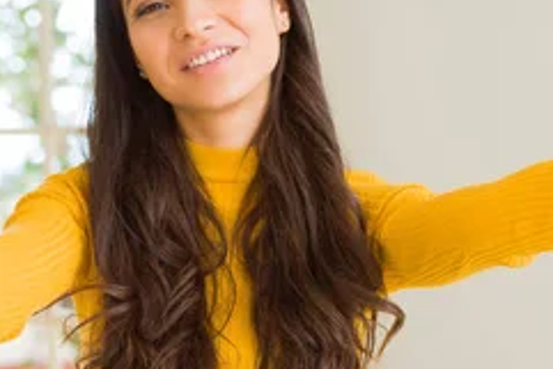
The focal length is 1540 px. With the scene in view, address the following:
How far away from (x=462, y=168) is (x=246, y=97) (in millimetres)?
689

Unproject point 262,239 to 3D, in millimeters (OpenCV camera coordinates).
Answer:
(-13, 52, 1455)

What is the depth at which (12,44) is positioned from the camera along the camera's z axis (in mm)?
6072

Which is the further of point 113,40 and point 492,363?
point 492,363

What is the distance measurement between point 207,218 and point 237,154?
0.08 m

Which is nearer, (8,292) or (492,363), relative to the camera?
(8,292)

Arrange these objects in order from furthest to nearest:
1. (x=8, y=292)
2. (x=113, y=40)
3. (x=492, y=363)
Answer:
(x=492, y=363) → (x=113, y=40) → (x=8, y=292)

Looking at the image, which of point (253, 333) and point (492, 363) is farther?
point (492, 363)

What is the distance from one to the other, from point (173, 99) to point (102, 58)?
108mm

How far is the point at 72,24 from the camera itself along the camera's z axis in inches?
137

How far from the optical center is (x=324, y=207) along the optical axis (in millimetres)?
1477

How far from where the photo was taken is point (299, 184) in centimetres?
147

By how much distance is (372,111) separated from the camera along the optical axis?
2182 millimetres

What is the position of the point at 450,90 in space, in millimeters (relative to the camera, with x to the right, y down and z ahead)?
(242, -131, 2138)

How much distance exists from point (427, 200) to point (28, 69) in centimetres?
498

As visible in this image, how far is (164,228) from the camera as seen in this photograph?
4.76 feet

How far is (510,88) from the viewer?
6.89 ft

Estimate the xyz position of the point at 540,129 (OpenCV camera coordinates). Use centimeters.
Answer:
(36, -8, 208)

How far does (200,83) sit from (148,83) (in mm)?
122

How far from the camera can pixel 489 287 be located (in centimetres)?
210

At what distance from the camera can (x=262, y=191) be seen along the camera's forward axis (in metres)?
1.48

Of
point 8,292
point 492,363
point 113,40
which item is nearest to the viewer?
point 8,292

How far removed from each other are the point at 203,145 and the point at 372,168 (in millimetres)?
691
